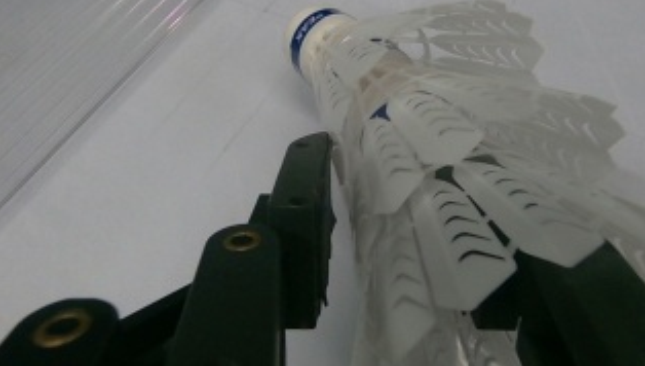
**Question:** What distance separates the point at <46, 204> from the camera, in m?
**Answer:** 0.16m.

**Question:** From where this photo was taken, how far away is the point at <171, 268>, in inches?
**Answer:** Approximately 5in.

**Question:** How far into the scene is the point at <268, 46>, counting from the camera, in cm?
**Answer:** The point at <268, 46> sits about 17cm away.

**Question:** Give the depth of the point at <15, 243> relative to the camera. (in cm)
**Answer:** It's roughly 16cm from the lens.

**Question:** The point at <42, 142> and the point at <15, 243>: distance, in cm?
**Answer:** approx 4cm

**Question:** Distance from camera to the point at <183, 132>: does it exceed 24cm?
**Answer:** no

